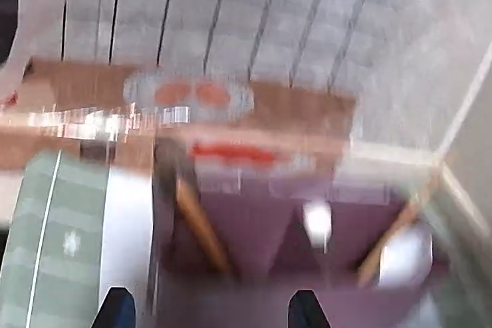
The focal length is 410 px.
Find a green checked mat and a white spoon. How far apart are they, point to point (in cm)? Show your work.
Green checked mat: pixel (38, 273), depth ≈ 27.9 cm
White spoon: pixel (318, 220), depth ≈ 26.1 cm
Gap in the image plane ≈ 20.1 cm
Depth gap = 27.9 − 26.1 = 1.8 cm
Total distance = √(gap in the image plane² + depth gap²) = √(20.1² + 1.8²) = 20.2 cm
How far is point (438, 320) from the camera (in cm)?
32.9
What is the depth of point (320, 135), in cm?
40.5
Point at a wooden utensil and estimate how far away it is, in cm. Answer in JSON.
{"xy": [198, 217], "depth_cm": 23.3}
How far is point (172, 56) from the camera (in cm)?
33.3
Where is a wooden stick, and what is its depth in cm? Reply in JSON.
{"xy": [397, 223], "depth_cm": 27.5}
